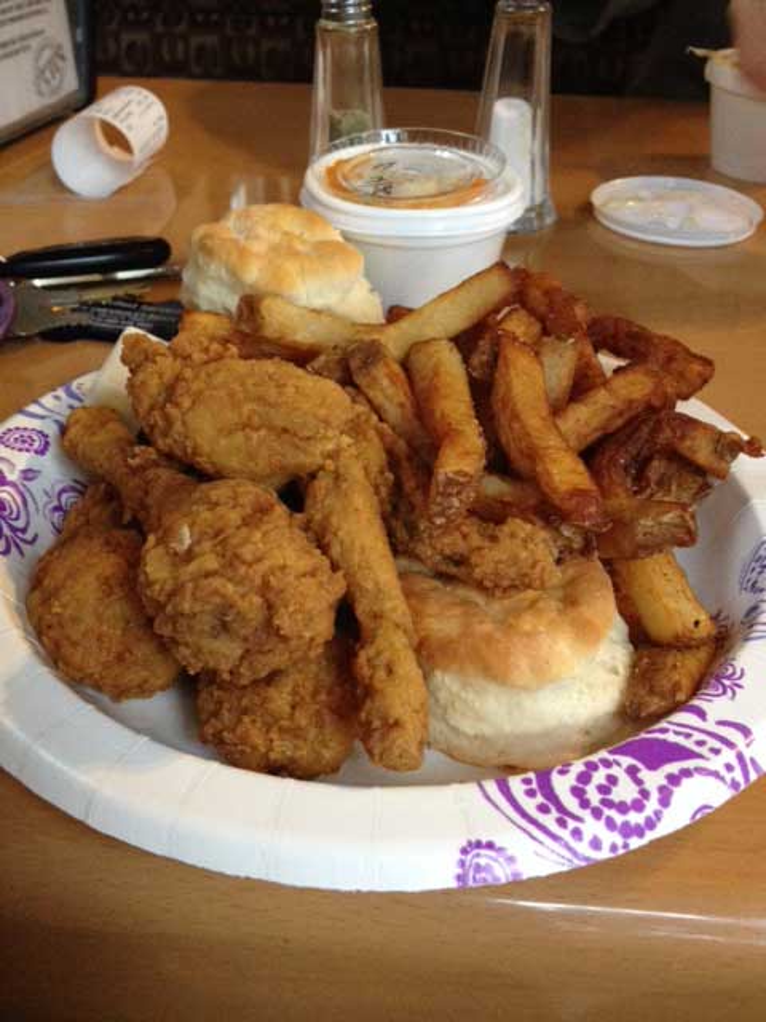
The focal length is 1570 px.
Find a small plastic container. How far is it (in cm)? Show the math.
Pixel: (417, 206)
Opposite edges: (304, 182), (511, 224)
Apparent span = sqrt((511 - 304)^2 + (224 - 182)^2) = 211 px
Actual span ≈ 9.1 cm
Depth = focal length * actual span / apparent span = 1570 * 9.1 / 211 = 67.7 cm
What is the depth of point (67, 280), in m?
0.730
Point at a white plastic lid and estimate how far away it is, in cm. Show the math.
Pixel: (415, 182)
Opposite edges: (304, 184), (522, 194)
Apparent span = sqrt((522 - 304)^2 + (194 - 184)^2) = 218 px
Actual span ≈ 9.4 cm
Depth = focal length * actual span / apparent span = 1570 * 9.4 / 218 = 67.7 cm
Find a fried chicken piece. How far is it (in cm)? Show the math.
Pixel: (372, 612)
Opposite edges: (337, 459), (410, 768)
Apparent span = sqrt((410 - 337)^2 + (768 - 459)^2) = 318 px
Actual span ≈ 9.7 cm
Depth = focal length * actual span / apparent span = 1570 * 9.7 / 318 = 47.9 cm
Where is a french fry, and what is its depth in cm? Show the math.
Pixel: (540, 436)
Opposite edges: (500, 340), (588, 527)
Apparent span = sqrt((588 - 500)^2 + (527 - 340)^2) = 207 px
Actual span ≈ 6.6 cm
Depth = focal length * actual span / apparent span = 1570 * 6.6 / 207 = 50.1 cm
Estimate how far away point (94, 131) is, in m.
0.872
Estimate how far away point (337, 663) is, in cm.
48.8
